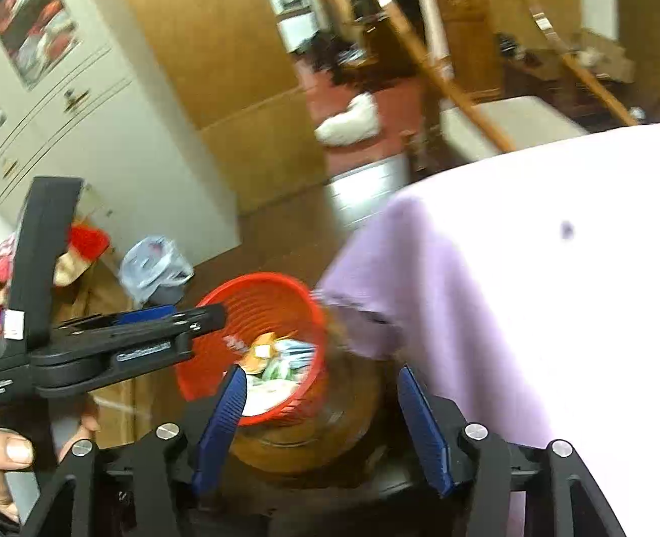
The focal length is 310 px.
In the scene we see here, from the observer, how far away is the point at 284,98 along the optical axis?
1274 mm

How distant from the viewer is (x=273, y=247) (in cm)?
129.8

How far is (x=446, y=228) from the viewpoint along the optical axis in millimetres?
154

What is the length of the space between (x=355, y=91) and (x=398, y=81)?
1.461ft

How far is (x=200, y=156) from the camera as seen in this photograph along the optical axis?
1176 mm

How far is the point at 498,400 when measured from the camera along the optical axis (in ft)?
0.366

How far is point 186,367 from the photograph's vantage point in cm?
37.4

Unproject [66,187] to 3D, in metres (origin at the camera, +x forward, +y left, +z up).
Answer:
(0.103, 0.122, 0.041)

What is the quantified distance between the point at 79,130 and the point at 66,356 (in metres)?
1.074

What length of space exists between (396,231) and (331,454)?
39.4cm

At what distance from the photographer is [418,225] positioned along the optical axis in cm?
16.7

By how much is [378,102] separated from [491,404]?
2719 mm

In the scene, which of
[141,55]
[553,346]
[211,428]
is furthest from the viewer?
[141,55]

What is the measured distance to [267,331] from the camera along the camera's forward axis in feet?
1.631

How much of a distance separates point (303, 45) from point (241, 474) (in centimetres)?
460.5

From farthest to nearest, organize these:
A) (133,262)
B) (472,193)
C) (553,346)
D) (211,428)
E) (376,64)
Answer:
(376,64)
(133,262)
(472,193)
(553,346)
(211,428)

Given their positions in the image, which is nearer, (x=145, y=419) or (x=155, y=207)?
(x=145, y=419)

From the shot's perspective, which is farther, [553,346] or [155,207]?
[155,207]

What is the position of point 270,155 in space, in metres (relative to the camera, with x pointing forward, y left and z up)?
(1.455, 0.290, 0.564)

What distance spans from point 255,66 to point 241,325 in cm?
118.1

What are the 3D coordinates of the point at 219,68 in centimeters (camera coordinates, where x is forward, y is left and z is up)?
(106.7, 46.0, 86.3)

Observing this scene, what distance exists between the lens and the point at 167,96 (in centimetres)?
96.1

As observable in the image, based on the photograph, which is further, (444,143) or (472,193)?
(444,143)
